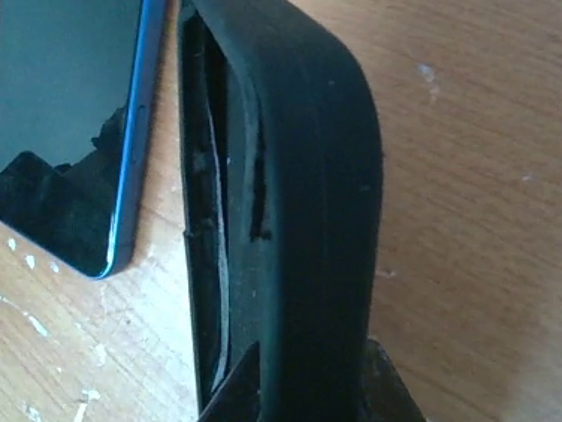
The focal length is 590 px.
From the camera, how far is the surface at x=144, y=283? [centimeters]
18.9 centimeters

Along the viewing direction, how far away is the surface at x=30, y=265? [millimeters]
222 millimeters

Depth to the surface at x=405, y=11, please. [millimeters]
128 millimeters

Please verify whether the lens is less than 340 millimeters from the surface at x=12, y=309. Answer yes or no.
yes

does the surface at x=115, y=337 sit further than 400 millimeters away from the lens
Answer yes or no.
no

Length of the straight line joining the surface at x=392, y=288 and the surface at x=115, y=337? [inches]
4.1 inches

